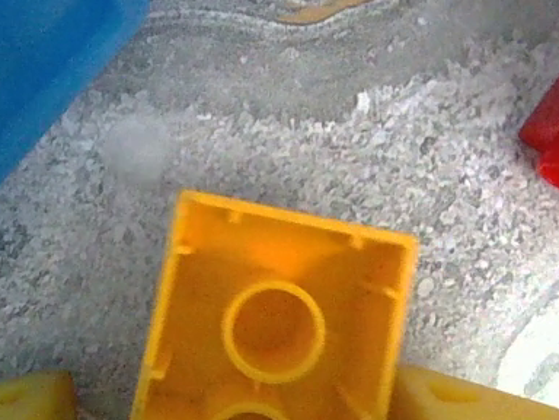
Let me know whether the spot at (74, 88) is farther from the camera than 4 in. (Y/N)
N

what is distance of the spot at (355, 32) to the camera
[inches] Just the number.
4

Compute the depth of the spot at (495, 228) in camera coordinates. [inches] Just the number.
4

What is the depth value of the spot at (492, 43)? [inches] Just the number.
4

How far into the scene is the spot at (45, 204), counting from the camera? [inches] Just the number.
4

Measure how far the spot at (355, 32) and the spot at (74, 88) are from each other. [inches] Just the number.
2

